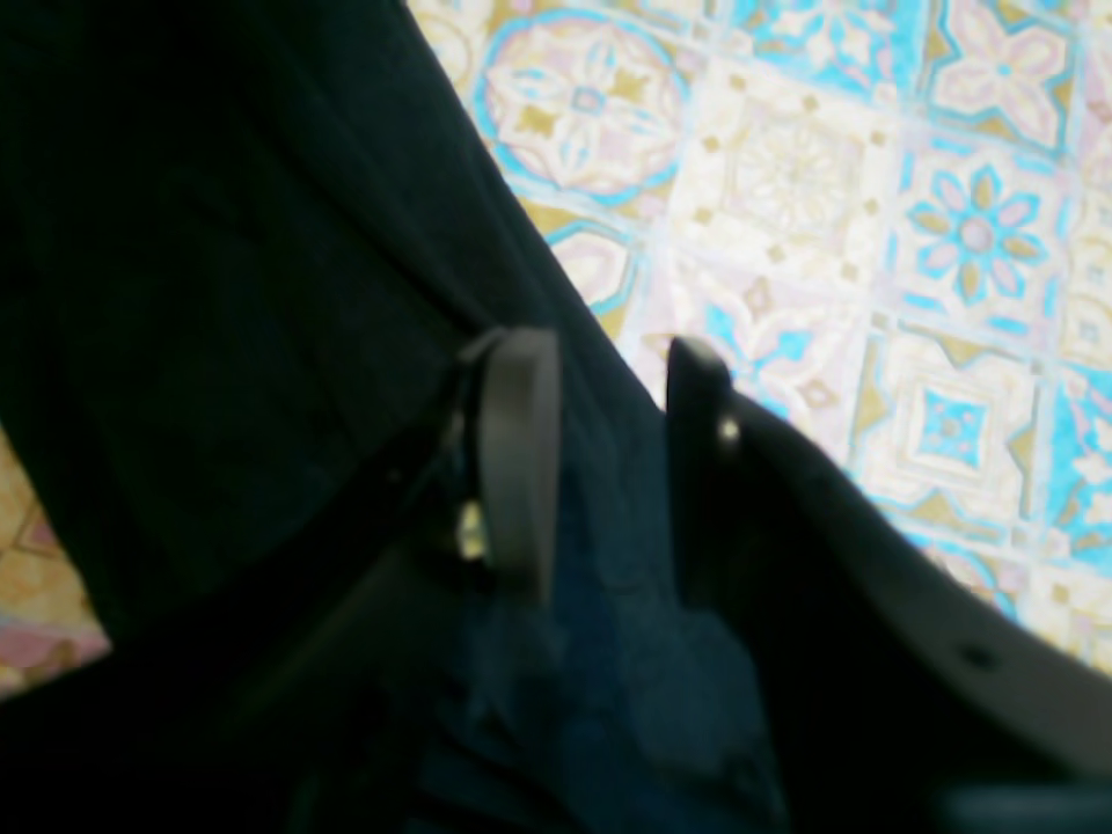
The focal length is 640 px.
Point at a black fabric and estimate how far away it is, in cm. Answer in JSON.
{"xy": [232, 239], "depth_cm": 20.9}
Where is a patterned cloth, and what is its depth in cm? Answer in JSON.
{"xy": [973, 206], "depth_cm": 27.7}
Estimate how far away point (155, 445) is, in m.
0.193
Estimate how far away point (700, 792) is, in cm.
18.8
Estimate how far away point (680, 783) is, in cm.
18.8
